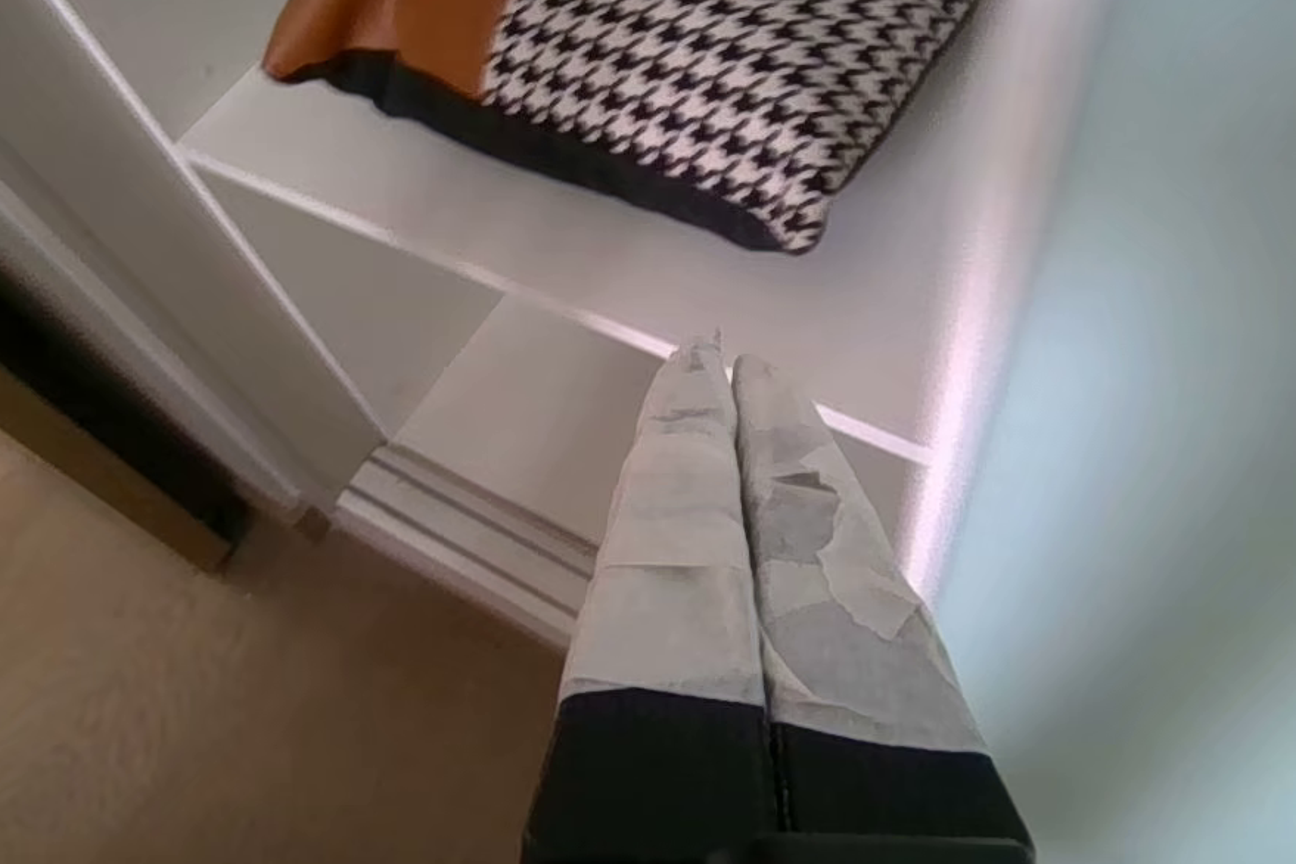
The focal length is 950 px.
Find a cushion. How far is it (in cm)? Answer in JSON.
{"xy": [690, 27], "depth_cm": 49.9}
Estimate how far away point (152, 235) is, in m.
0.753
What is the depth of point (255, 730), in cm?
102.9
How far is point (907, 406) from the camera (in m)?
0.503
